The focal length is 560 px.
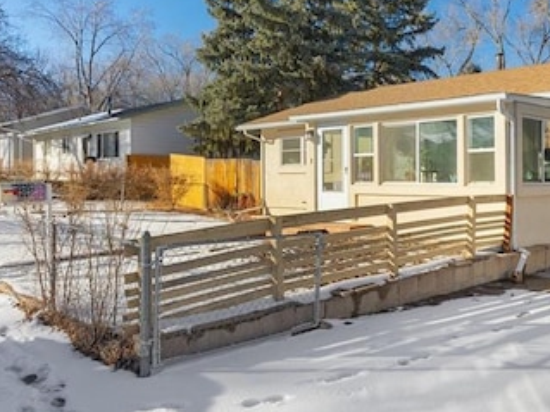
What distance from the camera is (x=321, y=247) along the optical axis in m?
5.58

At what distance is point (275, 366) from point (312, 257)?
4.90ft

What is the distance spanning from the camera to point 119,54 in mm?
44768

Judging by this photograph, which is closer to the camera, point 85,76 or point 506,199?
point 506,199

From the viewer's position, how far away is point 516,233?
821cm

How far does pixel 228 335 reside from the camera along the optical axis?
5.01 meters

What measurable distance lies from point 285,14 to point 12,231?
12269mm

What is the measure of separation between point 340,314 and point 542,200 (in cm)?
486

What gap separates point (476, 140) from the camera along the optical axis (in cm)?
886

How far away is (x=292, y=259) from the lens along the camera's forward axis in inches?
224

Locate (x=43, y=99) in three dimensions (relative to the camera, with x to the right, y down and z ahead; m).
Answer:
(-8.82, -4.23, 23.26)

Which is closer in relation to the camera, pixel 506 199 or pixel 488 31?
pixel 506 199

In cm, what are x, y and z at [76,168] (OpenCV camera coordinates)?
(-888, -181, 2731)

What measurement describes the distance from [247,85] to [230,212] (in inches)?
260

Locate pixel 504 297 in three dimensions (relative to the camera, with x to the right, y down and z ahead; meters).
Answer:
(2.87, 1.15, 6.66)

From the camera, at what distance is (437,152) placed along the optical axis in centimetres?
955

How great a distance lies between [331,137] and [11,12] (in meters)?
17.6

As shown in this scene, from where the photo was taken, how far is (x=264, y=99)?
2104 cm

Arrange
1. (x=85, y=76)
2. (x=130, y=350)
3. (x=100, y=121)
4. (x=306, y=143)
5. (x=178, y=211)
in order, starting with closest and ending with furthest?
(x=130, y=350) → (x=306, y=143) → (x=178, y=211) → (x=100, y=121) → (x=85, y=76)

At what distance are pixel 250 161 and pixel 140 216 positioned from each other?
30.3 feet

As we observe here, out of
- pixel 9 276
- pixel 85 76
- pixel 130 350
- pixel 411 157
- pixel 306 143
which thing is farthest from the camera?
pixel 85 76

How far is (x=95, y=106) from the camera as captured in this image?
4708cm
